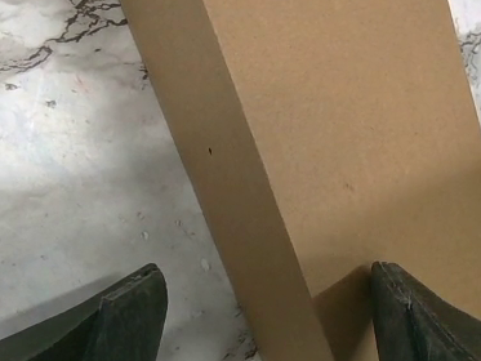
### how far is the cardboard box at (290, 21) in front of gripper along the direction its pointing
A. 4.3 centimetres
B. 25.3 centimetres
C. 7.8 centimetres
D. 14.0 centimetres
A

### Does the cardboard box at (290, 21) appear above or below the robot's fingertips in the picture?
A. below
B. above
B

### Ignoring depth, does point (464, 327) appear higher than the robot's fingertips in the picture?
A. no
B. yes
A

